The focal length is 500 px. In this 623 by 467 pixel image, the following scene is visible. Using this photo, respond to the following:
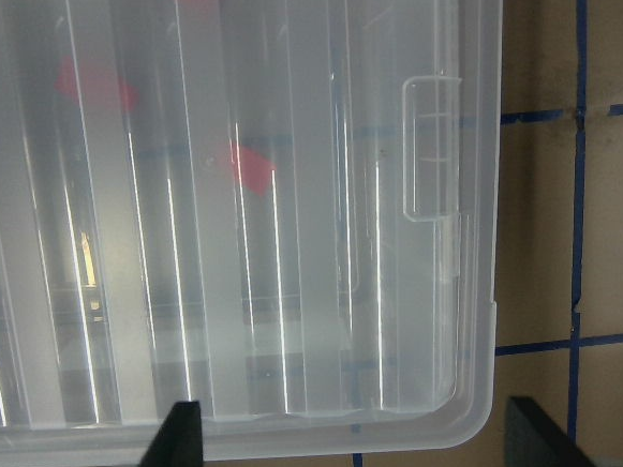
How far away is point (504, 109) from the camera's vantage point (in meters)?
0.469

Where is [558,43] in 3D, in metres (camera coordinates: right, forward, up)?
(0.231, 0.457, 0.178)

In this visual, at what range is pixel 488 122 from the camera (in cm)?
29.0

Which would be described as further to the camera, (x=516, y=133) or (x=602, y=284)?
(x=602, y=284)

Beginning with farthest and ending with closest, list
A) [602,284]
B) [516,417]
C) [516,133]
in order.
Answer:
[602,284] > [516,133] > [516,417]

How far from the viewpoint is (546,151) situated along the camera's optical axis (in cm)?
47.8

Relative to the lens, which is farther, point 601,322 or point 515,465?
point 601,322

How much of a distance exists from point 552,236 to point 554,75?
157 mm

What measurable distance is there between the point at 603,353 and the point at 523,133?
0.837ft

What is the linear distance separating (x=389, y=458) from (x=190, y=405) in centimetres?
46.1

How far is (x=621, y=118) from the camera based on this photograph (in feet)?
1.555

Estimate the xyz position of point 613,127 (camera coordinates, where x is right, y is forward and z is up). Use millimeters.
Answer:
(294, 476, 103)

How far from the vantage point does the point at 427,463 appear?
0.544m

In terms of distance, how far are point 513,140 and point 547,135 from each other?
3.4 cm

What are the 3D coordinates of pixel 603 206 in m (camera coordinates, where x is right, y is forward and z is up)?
(0.292, 0.492, 0.027)

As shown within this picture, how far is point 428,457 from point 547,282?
0.229m

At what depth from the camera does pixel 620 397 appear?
0.537 meters

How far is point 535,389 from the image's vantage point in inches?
20.91

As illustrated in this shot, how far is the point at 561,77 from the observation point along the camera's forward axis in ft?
1.522

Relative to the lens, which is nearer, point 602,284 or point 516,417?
point 516,417

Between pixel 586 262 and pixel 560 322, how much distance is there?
0.068 meters

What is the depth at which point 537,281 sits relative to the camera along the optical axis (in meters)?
0.506

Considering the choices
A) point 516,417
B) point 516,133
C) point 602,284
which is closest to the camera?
point 516,417
